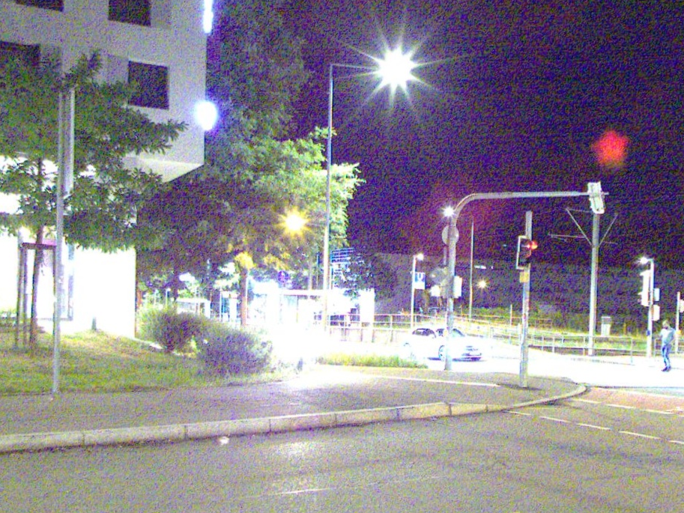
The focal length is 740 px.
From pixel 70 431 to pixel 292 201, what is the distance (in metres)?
23.2

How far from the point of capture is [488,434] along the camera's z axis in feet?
28.3

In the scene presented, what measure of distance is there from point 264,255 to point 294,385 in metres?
20.3

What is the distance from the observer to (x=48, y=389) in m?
8.96

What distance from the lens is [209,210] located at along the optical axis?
106 feet

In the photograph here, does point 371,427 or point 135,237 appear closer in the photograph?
point 371,427

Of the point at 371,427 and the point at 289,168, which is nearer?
the point at 371,427

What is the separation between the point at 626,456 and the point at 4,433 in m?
6.15

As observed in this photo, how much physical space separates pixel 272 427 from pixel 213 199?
87.1 feet

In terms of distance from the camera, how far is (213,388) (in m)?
9.95

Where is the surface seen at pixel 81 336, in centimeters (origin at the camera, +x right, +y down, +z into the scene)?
(-580, 170, 1595)

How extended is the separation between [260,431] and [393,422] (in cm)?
187

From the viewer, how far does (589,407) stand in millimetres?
11520

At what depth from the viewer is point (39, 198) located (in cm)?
1273

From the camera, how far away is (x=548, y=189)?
2462 cm

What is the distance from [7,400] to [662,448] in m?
7.27

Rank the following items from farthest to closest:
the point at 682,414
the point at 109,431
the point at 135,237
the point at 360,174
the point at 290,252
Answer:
1. the point at 360,174
2. the point at 290,252
3. the point at 135,237
4. the point at 682,414
5. the point at 109,431

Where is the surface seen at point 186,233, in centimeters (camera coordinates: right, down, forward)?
(-705, -99, 3295)

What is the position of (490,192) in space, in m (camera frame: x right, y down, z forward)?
(4.53, -1.88, 23.40)

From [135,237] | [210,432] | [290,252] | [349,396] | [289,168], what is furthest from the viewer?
[290,252]

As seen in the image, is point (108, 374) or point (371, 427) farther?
point (108, 374)

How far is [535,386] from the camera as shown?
13.8 metres

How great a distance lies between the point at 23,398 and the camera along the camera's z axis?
835 centimetres
